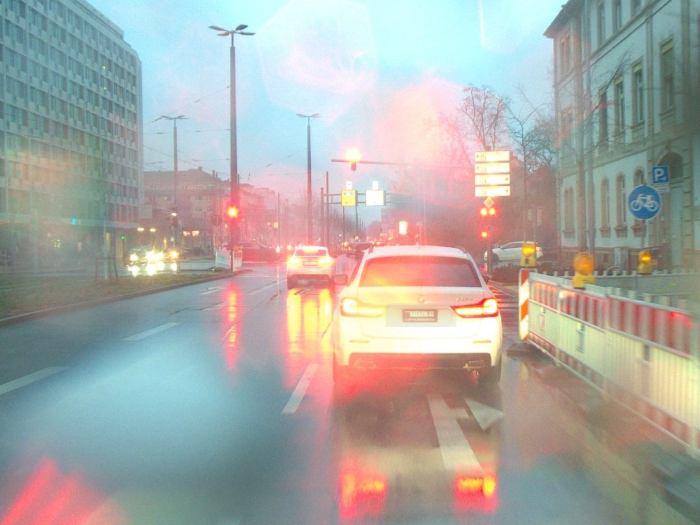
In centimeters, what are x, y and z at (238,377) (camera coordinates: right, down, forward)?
(-126, 125, 961)

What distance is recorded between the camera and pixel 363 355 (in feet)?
26.1

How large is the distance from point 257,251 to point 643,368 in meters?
69.0

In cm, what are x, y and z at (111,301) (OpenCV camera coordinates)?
(-614, 96, 2205)

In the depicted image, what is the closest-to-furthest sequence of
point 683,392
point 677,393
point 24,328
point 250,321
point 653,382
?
point 677,393 → point 683,392 → point 653,382 → point 250,321 → point 24,328

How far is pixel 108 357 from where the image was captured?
1133cm

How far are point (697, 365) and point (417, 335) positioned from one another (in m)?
2.94

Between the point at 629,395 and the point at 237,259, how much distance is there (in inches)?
1436

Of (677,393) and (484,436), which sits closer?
(677,393)

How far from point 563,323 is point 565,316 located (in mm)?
103

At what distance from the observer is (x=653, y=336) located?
6516 millimetres

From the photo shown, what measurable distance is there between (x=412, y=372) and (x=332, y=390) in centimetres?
78

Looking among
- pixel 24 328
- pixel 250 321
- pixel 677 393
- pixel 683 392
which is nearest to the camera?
pixel 677 393

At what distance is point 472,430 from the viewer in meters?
7.86

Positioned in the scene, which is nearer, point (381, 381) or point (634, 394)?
point (634, 394)

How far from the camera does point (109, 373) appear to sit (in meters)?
9.99

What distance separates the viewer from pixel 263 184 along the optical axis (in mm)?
70435

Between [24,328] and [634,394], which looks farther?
[24,328]

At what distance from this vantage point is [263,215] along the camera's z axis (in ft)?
246

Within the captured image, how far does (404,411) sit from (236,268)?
3509 centimetres

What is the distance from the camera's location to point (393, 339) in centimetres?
796

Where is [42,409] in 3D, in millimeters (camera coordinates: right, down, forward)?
(-2795, 1277, 7844)

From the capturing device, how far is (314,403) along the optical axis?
7970 millimetres
